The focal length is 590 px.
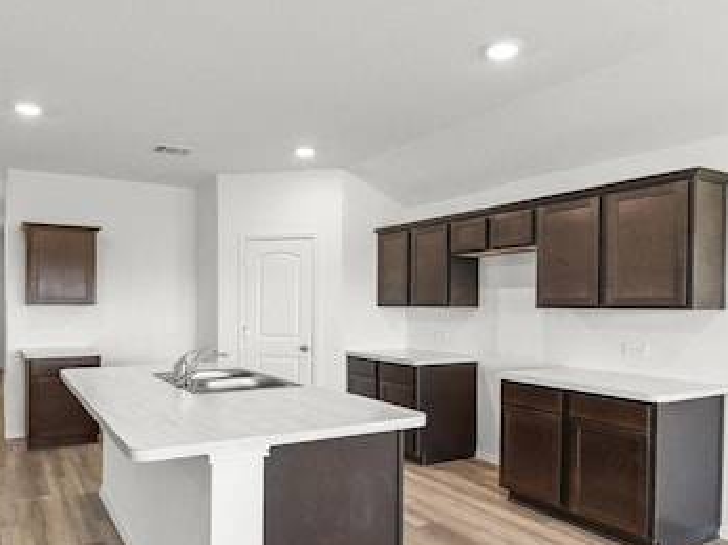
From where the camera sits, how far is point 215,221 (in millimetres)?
5501

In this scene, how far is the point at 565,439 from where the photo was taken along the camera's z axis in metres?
3.47

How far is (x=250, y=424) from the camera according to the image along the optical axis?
2.03m

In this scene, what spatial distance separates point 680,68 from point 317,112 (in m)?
1.95

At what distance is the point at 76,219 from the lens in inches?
215

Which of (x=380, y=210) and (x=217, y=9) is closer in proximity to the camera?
(x=217, y=9)

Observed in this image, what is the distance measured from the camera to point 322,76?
320 cm

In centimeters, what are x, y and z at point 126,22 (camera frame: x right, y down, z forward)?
(-102, -107, 253)

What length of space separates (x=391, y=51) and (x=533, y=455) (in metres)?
2.46

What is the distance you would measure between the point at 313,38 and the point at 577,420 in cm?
247

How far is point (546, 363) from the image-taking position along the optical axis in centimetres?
432

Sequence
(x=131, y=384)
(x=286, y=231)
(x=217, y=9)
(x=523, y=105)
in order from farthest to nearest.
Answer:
(x=286, y=231), (x=523, y=105), (x=131, y=384), (x=217, y=9)

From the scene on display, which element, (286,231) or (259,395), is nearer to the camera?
(259,395)

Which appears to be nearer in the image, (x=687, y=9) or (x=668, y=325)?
(x=687, y=9)

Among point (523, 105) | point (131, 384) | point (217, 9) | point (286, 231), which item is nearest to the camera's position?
point (217, 9)

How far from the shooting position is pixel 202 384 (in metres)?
2.92

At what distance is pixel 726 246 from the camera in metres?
3.41

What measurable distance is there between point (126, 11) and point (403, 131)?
2.14 metres

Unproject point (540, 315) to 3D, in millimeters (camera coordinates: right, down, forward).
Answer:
(1257, 321, 4384)

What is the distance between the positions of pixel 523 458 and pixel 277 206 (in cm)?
305

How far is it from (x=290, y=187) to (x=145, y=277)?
70.0 inches

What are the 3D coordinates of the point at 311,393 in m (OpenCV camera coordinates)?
(-0.25, 0.57, 2.74)

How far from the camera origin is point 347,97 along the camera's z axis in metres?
3.52
